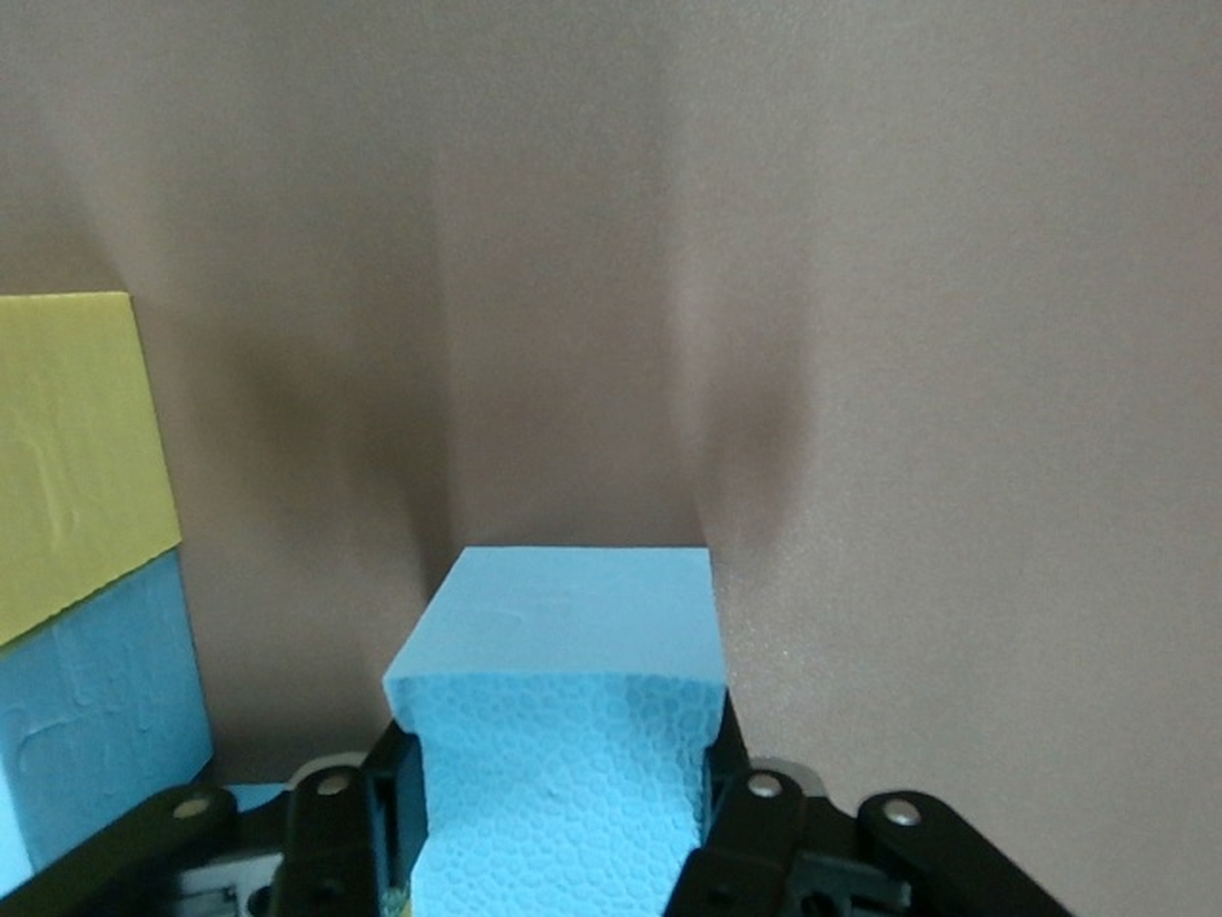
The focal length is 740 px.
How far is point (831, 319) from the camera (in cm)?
16.4
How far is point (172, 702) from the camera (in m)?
0.187
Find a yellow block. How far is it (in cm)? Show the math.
Pixel: (69, 459)
Edges: (90, 293), (90, 595)
Size in pixels = 595 − 293 = 302 px
True size ≈ 6.6 cm
Distance = focal length × true size ÷ size in pixels = 740 × 6.6 ÷ 302 = 16.2 cm
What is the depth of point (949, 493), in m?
0.173
